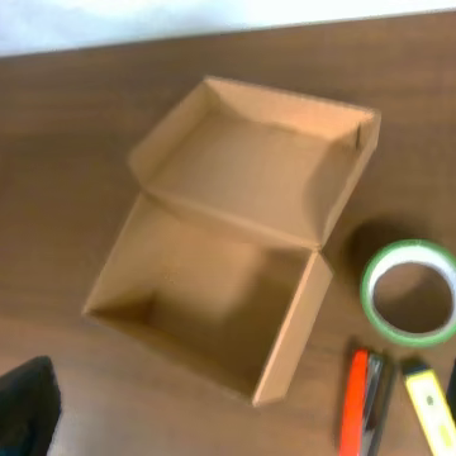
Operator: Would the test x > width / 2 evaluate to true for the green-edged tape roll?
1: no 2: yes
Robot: 2
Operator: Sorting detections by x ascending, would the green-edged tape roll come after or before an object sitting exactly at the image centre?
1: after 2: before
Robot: 1
